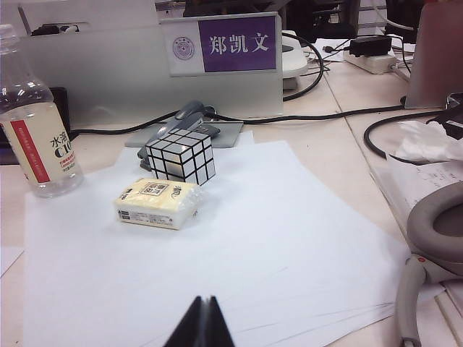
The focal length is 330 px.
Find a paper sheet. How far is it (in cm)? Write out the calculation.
Location: (137, 275)
Endpoints: (27, 252), (389, 236)
Size in the image = sqrt((389 - 27)**2 + (252 - 236)**2) = 362 px
Real size ~ 36.2 cm
Distance = focal length * real size / size in the image = 330 * 36.2 / 362 = 33.0 cm
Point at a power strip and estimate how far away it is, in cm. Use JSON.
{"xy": [380, 64], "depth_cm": 74.4}
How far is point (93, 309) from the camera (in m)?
0.273
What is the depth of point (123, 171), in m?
0.469
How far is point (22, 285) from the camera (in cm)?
30.2
